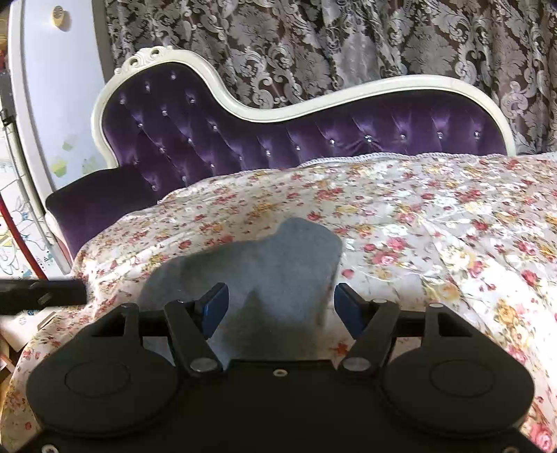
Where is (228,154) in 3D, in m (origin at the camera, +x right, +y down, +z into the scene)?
(-0.160, -0.225, 0.753)

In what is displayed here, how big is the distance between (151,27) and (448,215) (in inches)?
41.02

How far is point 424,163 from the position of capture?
0.474 meters

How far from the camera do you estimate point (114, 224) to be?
639 millimetres

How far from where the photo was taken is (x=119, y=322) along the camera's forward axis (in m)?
0.074

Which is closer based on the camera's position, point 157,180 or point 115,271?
point 115,271

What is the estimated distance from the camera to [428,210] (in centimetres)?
33.5

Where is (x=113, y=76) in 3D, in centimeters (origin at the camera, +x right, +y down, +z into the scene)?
(-58.2, -52.8, 64.3)

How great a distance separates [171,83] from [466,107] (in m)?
0.855

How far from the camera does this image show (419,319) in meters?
0.079

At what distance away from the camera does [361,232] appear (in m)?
0.320

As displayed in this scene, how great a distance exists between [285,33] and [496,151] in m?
0.657

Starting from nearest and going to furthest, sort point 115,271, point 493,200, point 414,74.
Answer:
point 493,200
point 115,271
point 414,74

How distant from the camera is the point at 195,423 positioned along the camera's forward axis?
38mm

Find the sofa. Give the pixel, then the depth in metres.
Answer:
(244, 139), 0.730 metres

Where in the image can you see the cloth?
(272, 265)

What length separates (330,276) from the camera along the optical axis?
260 mm

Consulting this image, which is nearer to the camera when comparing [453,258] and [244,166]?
[453,258]

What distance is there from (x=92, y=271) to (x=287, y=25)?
2.613 feet
